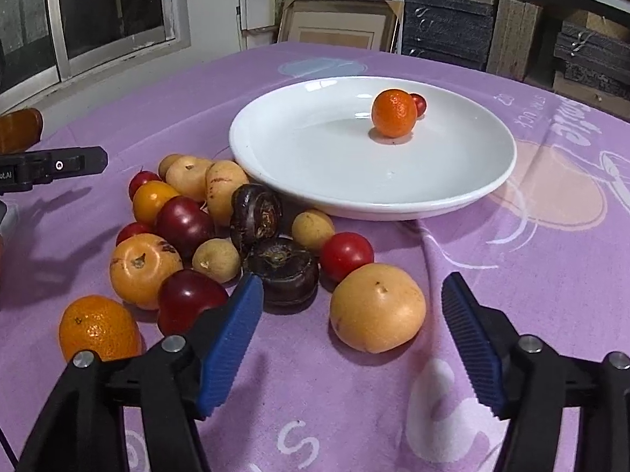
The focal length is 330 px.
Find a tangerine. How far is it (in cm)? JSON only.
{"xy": [393, 112], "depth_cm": 30.7}
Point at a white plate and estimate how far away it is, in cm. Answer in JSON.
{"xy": [303, 138], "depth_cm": 32.3}
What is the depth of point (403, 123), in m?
0.310
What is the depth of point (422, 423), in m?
0.118
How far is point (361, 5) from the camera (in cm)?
130.1
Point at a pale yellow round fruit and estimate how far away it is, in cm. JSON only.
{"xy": [378, 308], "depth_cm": 14.3}
